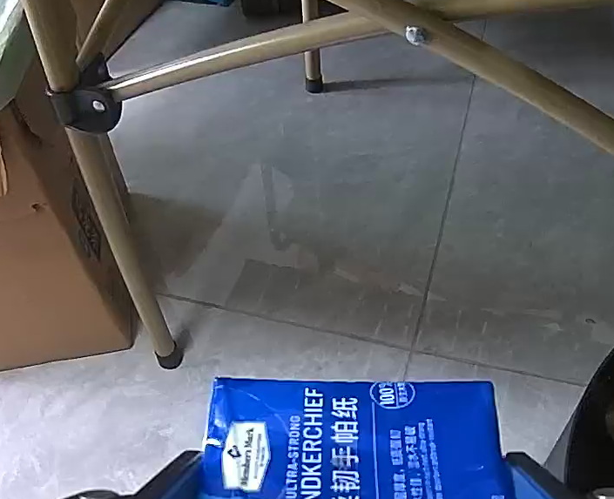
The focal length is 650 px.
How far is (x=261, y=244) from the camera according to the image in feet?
2.235

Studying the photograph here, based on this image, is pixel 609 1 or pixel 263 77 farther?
pixel 263 77

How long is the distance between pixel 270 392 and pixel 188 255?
0.542 metres

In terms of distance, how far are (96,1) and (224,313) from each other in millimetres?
520

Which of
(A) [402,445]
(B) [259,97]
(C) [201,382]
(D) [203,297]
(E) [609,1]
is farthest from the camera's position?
(B) [259,97]

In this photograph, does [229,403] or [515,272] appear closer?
[229,403]

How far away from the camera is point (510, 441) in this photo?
523mm

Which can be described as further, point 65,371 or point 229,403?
point 65,371

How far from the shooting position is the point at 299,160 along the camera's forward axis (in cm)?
75.7

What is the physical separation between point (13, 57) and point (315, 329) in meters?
0.366

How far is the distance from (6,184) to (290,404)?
327mm

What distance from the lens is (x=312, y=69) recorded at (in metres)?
0.810

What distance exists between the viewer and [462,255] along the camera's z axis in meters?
0.653

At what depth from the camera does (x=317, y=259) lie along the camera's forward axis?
664 mm

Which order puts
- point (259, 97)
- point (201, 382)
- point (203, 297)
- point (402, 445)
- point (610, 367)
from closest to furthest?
point (402, 445) → point (610, 367) → point (201, 382) → point (203, 297) → point (259, 97)

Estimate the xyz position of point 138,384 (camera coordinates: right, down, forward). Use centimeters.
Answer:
(-16.0, 12.4, 58.7)

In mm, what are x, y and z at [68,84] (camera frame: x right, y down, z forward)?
(-138, -96, 350)

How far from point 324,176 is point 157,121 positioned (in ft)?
0.820

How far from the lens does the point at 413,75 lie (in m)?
0.851

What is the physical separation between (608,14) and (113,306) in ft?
2.929

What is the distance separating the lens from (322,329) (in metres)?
0.610

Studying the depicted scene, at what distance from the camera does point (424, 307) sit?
61.7 cm

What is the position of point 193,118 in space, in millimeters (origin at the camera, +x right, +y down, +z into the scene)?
(-147, -170, 824)
